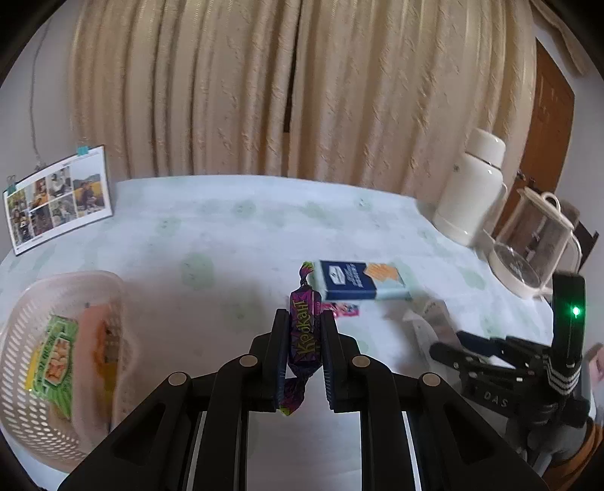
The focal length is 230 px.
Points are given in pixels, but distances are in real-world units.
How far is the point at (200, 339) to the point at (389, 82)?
36.4 inches

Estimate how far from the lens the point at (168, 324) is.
7.8 inches

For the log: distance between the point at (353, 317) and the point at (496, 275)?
13.4 inches

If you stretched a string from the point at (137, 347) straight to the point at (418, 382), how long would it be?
9.0 inches

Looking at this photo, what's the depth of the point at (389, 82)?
24.5 inches

